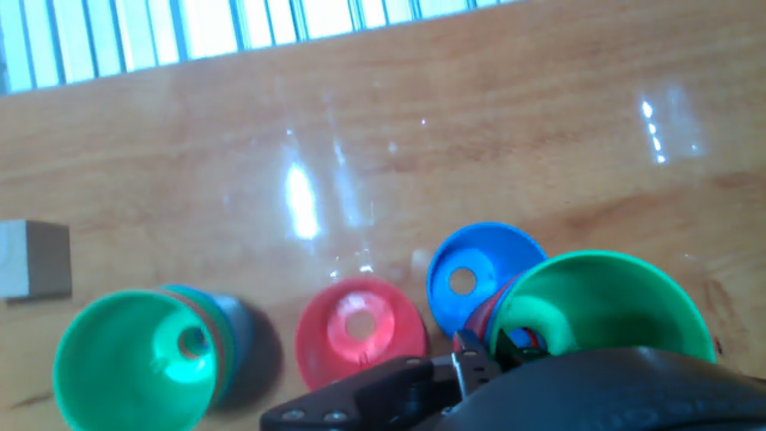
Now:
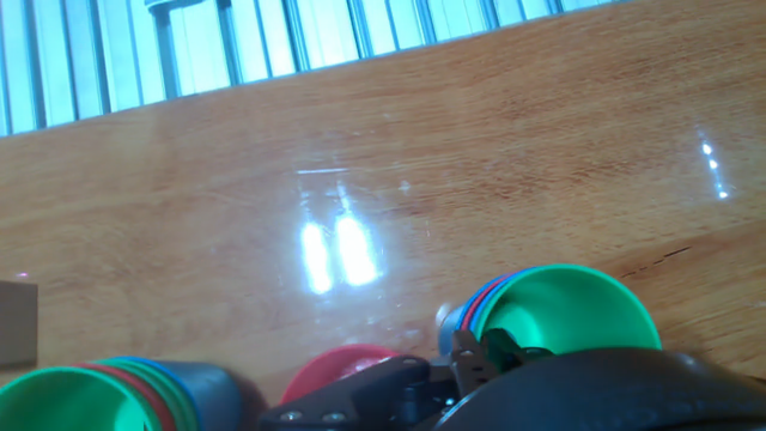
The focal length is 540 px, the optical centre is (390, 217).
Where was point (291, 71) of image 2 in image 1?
[292, 39]
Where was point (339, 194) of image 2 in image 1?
[335, 152]
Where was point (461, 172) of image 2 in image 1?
[440, 136]
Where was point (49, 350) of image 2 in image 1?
[82, 282]
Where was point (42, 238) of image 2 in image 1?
[70, 185]
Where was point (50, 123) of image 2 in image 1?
[71, 80]
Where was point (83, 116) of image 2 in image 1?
[102, 74]
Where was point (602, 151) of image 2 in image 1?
[558, 121]
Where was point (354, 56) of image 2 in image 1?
[349, 28]
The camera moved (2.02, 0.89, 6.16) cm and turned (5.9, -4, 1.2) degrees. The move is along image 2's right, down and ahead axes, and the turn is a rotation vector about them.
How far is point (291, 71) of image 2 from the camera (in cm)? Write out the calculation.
Match in image 1: (292, 39)
Lens distortion: small
Without the rotation = (292, 39) rotated by (-5.9, 4, -1.2) degrees = (330, 102)
Shift in x = 330 − 291 = 39 px
Pixels from centre = 330 − 390 = -60 px
Depth = (focal length × move right − pixels from centre × move ahead) / shift = (540 × 2.02 − (-60) × 6.16) / 39 = (1090.8 − (-369.6)) / 39 = 1460.4 / 39 = 37.4 cm
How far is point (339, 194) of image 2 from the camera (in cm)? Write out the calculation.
Match in image 1: (335, 152)
Lens distortion: small
Without the rotation = (335, 152) rotated by (-5.9, 4, -1.2) degrees = (372, 209)
Shift in x = 372 − 339 = 33 px
Pixels from centre = 372 − 390 = -18 px
Depth = (focal length × move right − pixels from centre × move ahead) / shift = (540 × 2.02 − (-18) × 6.16) / 33 = (1090.8 − (-110.88)) / 33 = 1201.68 / 33 = 36.4 cm
